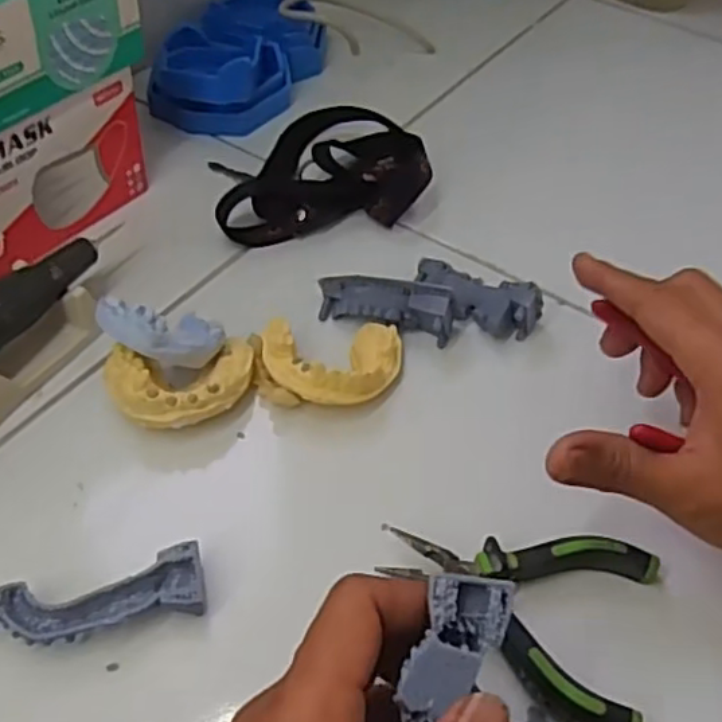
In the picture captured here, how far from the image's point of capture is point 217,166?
53.7 cm

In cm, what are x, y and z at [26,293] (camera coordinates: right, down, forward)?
(-16.1, -3.2, 39.7)

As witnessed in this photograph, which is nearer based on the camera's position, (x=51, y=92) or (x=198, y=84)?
(x=51, y=92)

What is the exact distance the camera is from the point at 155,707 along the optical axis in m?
0.313

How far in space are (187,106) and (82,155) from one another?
4.69 inches

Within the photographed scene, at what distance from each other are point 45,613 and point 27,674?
0.073 ft

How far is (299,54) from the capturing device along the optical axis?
0.591 m

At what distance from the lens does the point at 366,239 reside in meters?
0.502

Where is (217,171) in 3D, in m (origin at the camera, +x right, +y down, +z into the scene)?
(-0.093, -0.123, 0.534)

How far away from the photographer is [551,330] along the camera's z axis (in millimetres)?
460

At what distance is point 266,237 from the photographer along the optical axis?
1.632 feet

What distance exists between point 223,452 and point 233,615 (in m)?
0.081

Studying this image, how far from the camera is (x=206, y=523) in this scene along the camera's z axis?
371 millimetres

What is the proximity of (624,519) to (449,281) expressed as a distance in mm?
164

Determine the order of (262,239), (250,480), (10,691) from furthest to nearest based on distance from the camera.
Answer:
(262,239) > (250,480) > (10,691)

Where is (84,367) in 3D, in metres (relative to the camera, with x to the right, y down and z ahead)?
(-0.144, 0.003, 0.429)

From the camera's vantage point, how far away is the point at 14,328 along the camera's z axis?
0.391m

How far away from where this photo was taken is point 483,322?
0.447 meters

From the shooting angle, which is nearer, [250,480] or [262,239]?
[250,480]

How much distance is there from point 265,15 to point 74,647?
0.459 metres

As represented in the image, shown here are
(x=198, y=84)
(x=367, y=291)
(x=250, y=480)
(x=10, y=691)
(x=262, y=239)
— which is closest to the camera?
(x=10, y=691)

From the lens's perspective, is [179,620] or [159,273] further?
[159,273]

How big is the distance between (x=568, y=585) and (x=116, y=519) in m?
0.200
